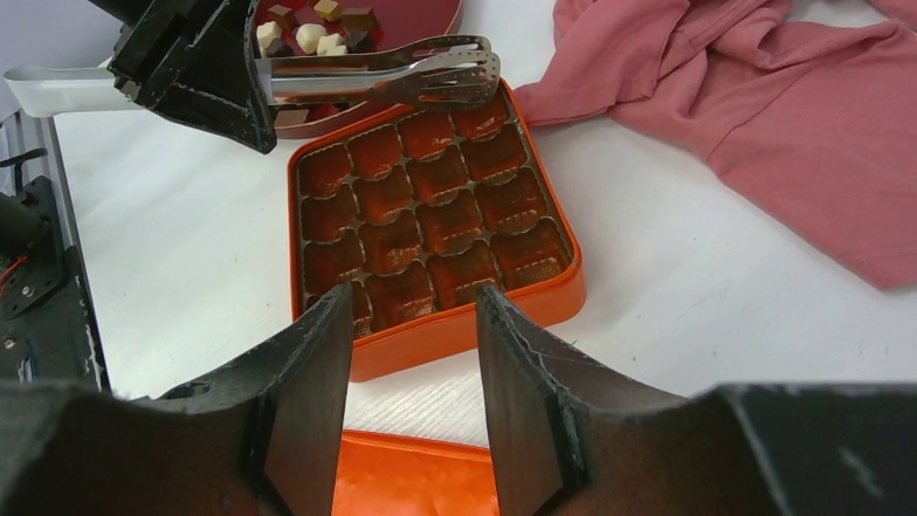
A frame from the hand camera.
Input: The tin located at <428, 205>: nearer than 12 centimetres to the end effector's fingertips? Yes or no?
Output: No
